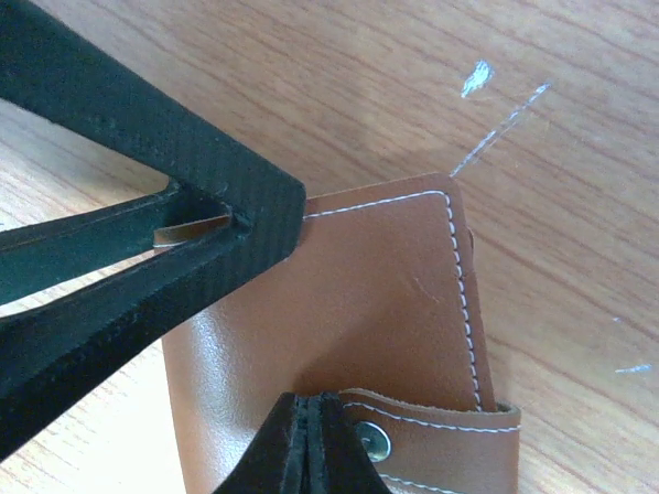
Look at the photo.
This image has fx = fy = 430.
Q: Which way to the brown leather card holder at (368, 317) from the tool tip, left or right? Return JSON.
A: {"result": "right"}
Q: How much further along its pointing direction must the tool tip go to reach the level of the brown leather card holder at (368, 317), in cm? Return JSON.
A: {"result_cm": 0.7}
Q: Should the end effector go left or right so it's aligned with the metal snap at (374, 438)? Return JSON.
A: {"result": "right"}
